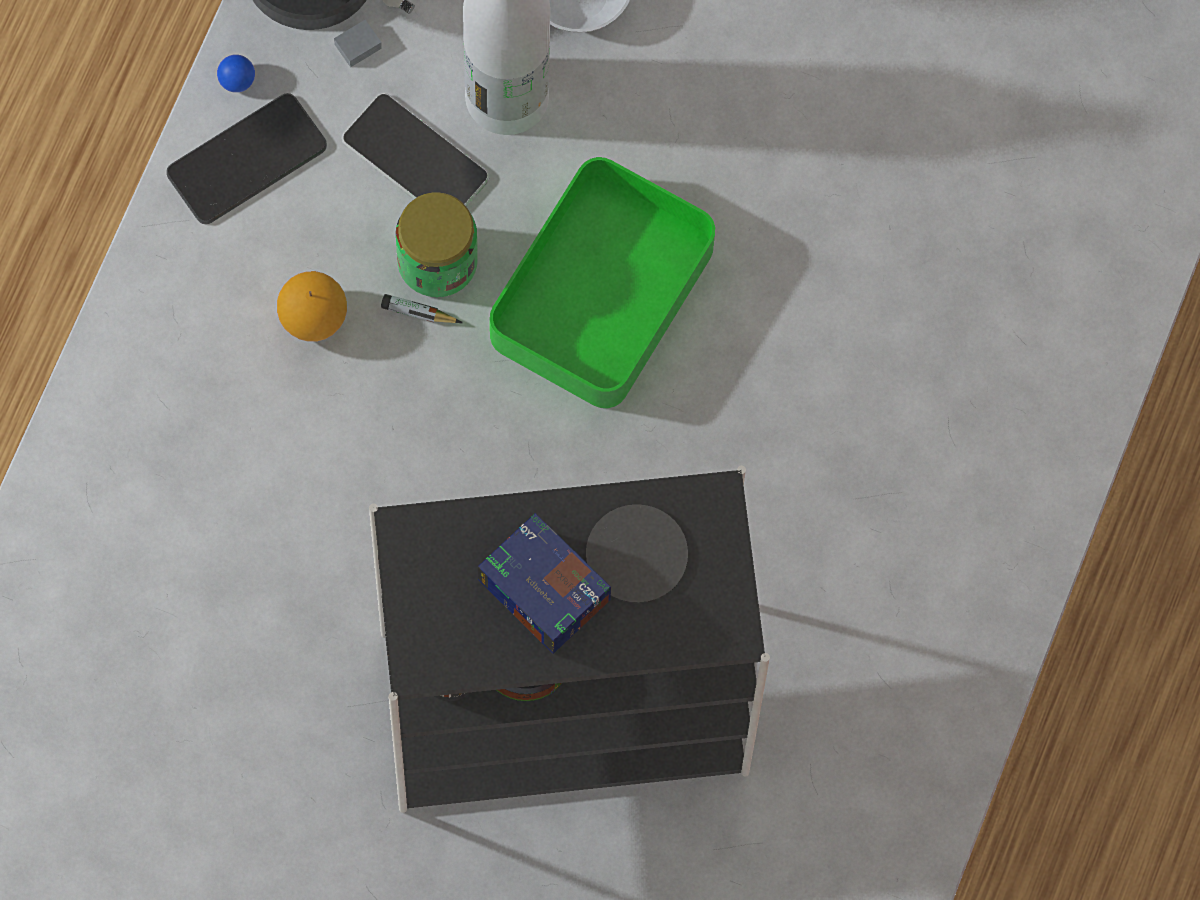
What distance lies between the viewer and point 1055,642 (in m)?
5.99

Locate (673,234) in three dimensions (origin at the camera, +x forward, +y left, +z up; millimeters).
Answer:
(5229, -76, 224)

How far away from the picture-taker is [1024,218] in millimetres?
5244

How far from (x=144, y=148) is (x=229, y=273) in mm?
985

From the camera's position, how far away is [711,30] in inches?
208.80

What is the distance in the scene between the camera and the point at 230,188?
5.23 meters

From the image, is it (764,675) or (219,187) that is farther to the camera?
(219,187)

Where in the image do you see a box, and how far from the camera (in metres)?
(544, 583), 4.615 metres

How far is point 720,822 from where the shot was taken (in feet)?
16.54

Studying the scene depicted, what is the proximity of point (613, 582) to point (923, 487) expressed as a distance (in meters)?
0.59

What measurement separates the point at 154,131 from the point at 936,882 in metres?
1.66

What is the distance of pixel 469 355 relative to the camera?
5188 millimetres

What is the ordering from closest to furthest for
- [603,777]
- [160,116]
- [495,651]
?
[495,651] < [603,777] < [160,116]

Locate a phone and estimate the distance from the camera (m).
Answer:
[246, 158], 5.242 m

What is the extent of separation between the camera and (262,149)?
5.25 metres

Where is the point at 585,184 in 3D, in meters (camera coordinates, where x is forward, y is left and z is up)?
(5.245, 0.015, 0.277)

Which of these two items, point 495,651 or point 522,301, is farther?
point 522,301

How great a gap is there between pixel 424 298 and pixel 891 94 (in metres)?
0.54

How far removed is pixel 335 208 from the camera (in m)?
5.24
